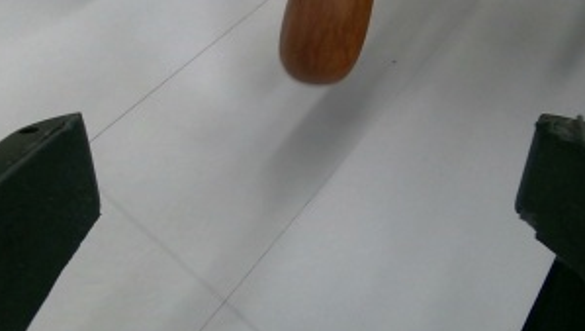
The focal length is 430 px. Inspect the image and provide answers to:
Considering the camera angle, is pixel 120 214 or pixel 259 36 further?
pixel 259 36

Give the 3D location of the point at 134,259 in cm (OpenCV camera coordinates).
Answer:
(-6.5, 3.9, 17.2)

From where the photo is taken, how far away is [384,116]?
225 millimetres

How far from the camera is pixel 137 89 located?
0.673 feet

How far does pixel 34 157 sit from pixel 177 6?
7.30 inches

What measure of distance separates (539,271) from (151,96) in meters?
0.203

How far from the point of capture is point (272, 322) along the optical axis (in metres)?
0.171

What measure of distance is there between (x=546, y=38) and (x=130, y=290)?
0.925 feet

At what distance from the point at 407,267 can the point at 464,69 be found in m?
0.126

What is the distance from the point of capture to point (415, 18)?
0.851ft

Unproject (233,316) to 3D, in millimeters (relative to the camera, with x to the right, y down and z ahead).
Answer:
(-24, 61, 170)

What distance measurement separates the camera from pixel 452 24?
263mm

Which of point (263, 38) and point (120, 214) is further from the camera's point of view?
point (263, 38)

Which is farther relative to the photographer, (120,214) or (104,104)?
(104,104)

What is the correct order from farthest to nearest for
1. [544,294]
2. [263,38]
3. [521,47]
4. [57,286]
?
[521,47] > [263,38] > [544,294] > [57,286]

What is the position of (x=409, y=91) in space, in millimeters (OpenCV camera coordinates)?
(64, -41, 235)

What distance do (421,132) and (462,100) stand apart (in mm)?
36

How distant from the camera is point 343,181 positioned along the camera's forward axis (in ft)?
0.670

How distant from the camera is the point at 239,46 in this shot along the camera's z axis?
22.7 centimetres

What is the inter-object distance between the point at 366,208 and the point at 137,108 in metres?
0.119

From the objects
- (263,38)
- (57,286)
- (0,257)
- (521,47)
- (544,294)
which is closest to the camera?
(0,257)

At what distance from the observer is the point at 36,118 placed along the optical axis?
0.622 ft

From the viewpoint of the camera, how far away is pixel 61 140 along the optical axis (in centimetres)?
7.4
